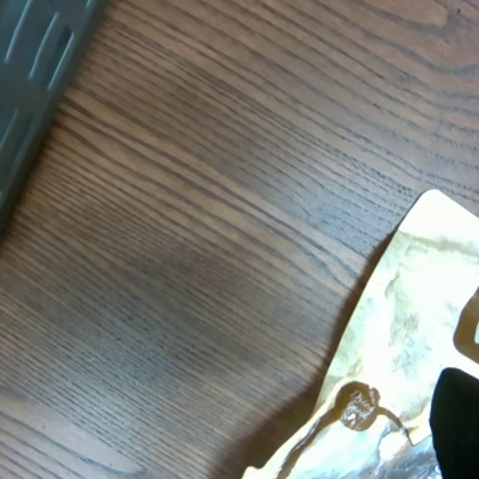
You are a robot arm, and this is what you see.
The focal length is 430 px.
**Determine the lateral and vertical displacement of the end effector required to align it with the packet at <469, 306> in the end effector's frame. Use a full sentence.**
The sideways and vertical offset from the gripper's axis to the packet at <469, 306> is 12.8 centimeters to the right and 4.4 centimeters down.

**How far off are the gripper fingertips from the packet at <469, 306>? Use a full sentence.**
The straight-line distance between the gripper tips and the packet at <469, 306> is 16.7 centimeters.

